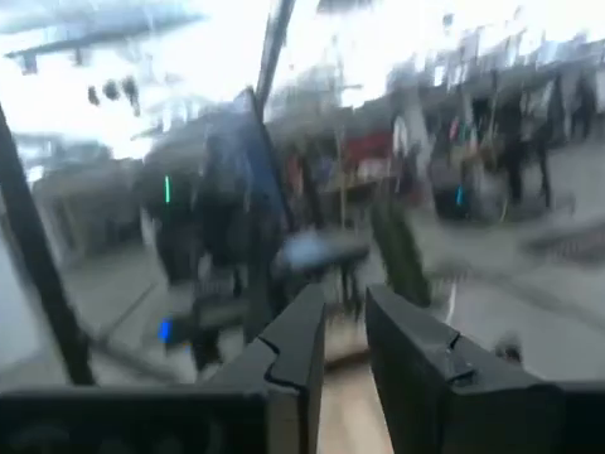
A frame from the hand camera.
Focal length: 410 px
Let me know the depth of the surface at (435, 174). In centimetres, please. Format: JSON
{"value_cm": 426.0}
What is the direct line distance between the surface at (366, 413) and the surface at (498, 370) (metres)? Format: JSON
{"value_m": 0.722}
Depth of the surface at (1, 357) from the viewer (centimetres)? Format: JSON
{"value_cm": 336.4}
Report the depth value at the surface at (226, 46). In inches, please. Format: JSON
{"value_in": 151.3}
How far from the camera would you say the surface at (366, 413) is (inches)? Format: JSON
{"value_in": 28.0}
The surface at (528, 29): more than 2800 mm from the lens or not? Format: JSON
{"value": true}
